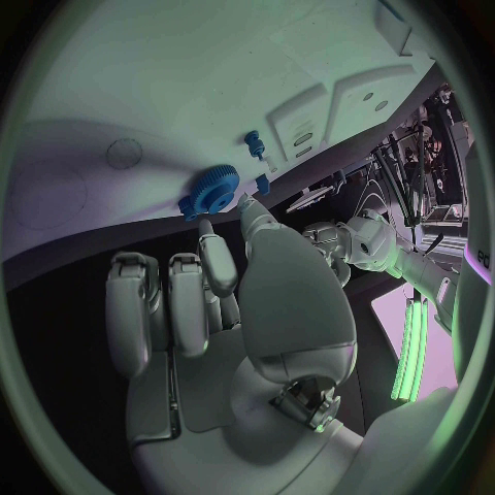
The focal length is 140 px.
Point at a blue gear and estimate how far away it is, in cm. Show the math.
Position in the image: (216, 190)
Edge pixels: (195, 210), (235, 169)
Apparent span = sqrt((235 - 195)**2 + (210 - 169)**2) = 57 px
True span ~ 5.7 cm
Depth = focal length * true span / apparent span = 140 * 5.7 / 57 = 14.0 cm
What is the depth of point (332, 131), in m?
0.13
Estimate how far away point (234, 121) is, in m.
0.09
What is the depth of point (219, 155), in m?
0.12
